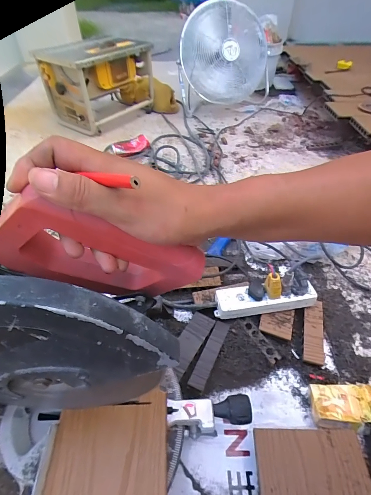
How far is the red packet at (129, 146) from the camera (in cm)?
105.1
